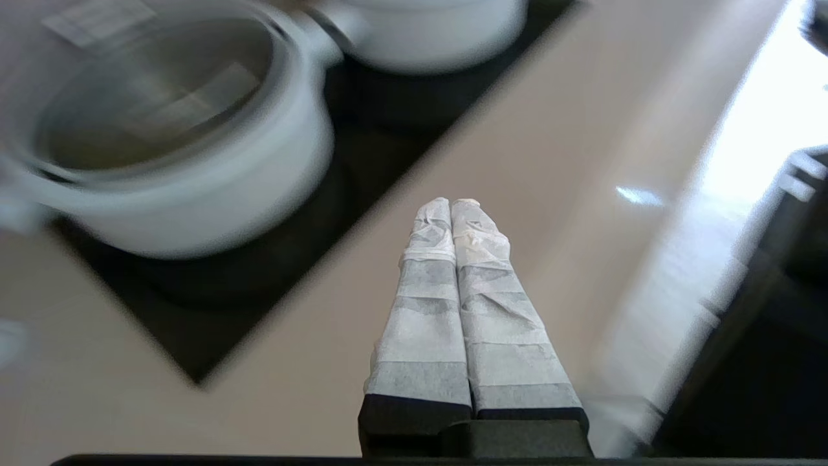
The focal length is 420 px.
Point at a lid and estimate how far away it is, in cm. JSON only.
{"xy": [162, 92], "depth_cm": 59.6}
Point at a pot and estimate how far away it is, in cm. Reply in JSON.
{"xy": [176, 177], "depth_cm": 38.4}
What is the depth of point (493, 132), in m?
0.57
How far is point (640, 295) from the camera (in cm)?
43.1
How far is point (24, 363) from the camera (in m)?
0.42
